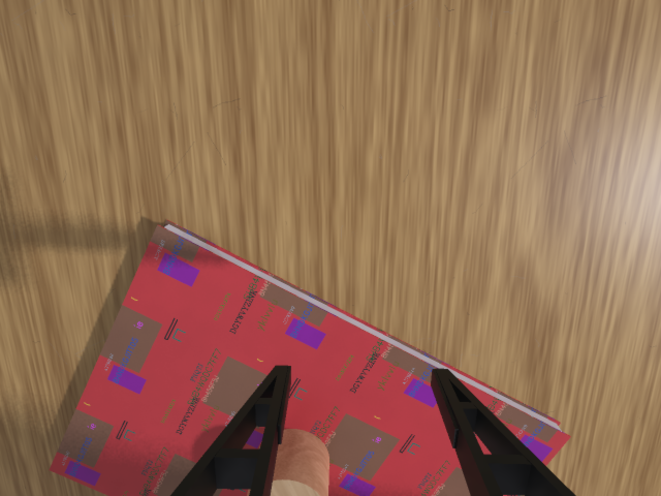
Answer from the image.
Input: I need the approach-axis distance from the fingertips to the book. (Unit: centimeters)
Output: 8.6
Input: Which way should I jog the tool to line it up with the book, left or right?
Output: left
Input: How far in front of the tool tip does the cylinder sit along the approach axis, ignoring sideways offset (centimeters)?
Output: 5.9
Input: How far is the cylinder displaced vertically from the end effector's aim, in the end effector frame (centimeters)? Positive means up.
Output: -9.2
